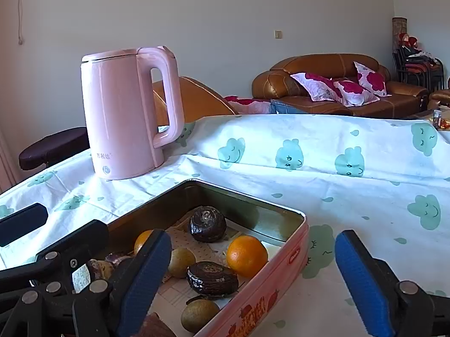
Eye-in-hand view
Someone says the pink electric kettle is farther from the camera than the dark passion fruit at (207, 222). Are they right?
[a] yes
[b] no
Answer: a
To approach the pink electric kettle from the side facing the dark passion fruit at (207, 222), do I come in from the left or right, in the camera view?
[a] right
[b] left
Answer: a
If one sentence says the pink electric kettle is not left of centre and another says the pink electric kettle is not right of centre, which sentence is correct, the first or the second?
[a] the first
[b] the second
Answer: b
If you spun the picture half a turn, which of the dark passion fruit at (207, 222) or the pink electric kettle would sit higher in the frame?
[a] the pink electric kettle
[b] the dark passion fruit
Answer: b
If both were identical tools, which would look larger to this wrist camera, the pink electric kettle or the dark passion fruit at (207, 222)?
[a] the pink electric kettle
[b] the dark passion fruit
Answer: b
If one were laid flat on top of the other, which could completely hide the other from above, the dark passion fruit at (207, 222) or the pink electric kettle?
[a] the dark passion fruit
[b] the pink electric kettle
Answer: b
